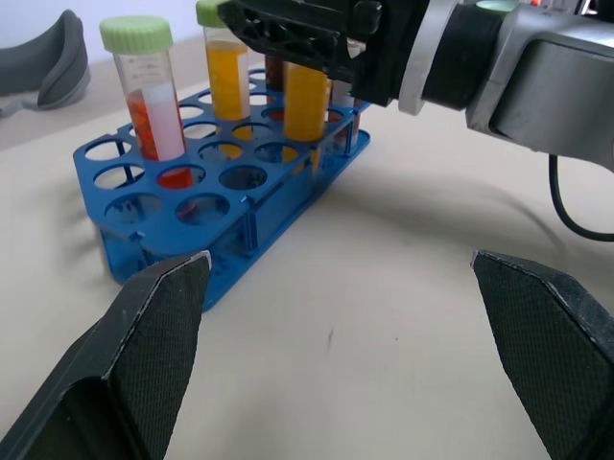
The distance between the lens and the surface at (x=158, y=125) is 21.7 cm.
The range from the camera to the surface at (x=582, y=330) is 6.3 cm.
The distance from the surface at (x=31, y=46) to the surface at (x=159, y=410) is 53.6 cm.
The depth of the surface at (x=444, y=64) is 17.3 cm.
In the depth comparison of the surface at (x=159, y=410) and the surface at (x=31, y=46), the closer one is the surface at (x=159, y=410).
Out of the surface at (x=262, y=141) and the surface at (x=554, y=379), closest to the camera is the surface at (x=554, y=379).
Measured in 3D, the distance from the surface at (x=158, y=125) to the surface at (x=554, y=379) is 21.6 cm.
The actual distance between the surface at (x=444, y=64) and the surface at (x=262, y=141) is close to 12.3 cm.
